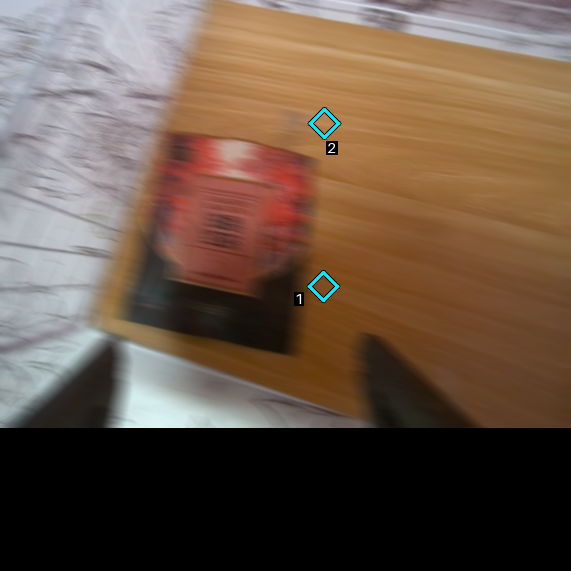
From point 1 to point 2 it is 7.9 centimetres.
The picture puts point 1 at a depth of 13.0 centimetres.
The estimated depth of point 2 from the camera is 15.0 centimetres.
